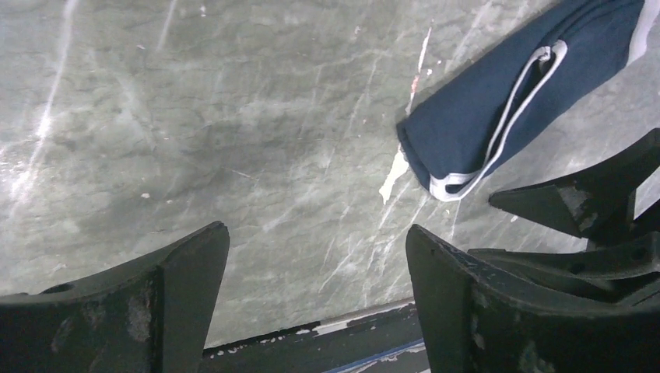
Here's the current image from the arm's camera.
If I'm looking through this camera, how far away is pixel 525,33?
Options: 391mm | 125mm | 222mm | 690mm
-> 222mm
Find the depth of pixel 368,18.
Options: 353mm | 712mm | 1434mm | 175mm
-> 175mm
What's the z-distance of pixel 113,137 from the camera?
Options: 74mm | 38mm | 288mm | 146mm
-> 146mm
